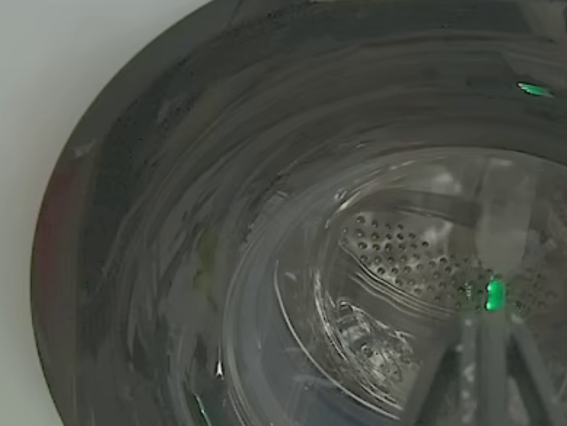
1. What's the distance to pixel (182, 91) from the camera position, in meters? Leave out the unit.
0.390
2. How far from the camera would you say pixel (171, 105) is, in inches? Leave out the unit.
15.6
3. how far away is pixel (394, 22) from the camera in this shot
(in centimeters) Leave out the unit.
34.1
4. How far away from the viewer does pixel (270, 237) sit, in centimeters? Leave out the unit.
45.2
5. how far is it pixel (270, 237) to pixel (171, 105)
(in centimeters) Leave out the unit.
9.9
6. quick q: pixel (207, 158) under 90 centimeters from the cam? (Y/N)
Y
